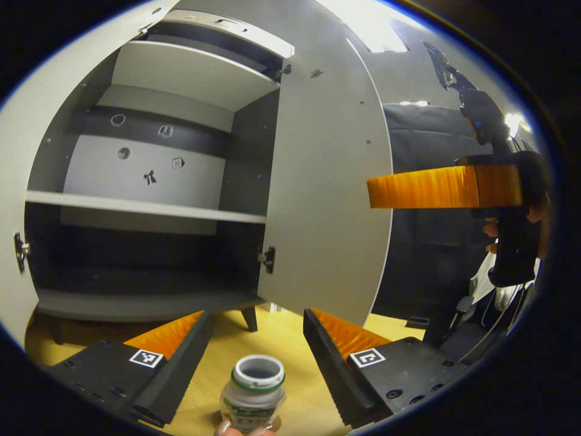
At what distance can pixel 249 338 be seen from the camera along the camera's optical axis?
411mm

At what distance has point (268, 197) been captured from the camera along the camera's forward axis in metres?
0.440

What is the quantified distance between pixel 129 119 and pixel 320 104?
53.0cm

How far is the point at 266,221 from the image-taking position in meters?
0.402

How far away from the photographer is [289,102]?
418 mm

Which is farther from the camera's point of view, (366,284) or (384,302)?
(384,302)

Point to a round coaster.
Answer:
(275,421)

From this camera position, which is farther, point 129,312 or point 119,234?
point 119,234

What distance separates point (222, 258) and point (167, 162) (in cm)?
36.3

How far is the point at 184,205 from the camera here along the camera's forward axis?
1.705 ft

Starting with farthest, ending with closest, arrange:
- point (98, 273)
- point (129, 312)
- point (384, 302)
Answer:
point (384, 302), point (98, 273), point (129, 312)

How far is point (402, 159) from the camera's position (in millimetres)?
989

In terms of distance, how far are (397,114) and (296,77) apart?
1.005m

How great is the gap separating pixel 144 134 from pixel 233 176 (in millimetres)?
319

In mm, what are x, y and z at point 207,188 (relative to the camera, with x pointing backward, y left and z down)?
(-570, 259, -110)

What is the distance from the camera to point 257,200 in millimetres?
465

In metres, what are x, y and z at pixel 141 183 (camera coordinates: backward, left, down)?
(-0.418, 0.406, -0.115)

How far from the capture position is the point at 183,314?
0.270m

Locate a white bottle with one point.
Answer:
(253, 392)
